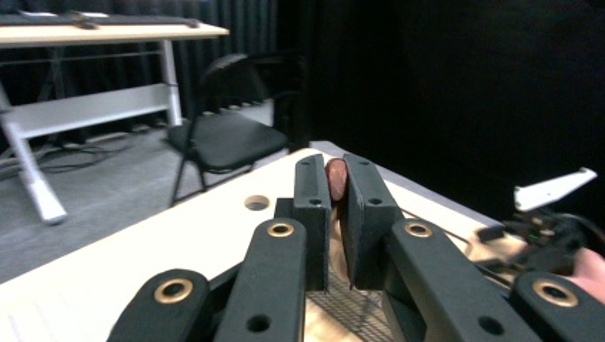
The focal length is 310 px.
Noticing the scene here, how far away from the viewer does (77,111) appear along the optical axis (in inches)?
61.71

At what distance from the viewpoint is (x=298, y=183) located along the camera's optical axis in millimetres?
90

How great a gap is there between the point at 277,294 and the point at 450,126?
1342 millimetres

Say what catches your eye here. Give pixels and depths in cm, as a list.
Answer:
- spoon (337,178): 9.9 cm

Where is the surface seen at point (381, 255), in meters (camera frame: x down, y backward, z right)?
(0.022, -0.080, 0.021)

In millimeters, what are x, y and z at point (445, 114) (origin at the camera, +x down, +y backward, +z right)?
(-227, -1234, 572)

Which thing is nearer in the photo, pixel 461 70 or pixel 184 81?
pixel 461 70

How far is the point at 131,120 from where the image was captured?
202.7cm

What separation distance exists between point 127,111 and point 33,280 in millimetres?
1578

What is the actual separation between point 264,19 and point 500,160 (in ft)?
6.596

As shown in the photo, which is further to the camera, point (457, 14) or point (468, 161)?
point (468, 161)

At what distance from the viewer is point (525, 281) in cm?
5.7

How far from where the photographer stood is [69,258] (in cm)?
41.5

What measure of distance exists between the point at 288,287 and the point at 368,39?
1.462 m

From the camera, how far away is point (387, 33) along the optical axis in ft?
4.231

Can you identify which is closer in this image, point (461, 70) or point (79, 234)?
point (461, 70)

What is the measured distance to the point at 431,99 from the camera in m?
1.254

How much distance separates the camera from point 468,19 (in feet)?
3.499
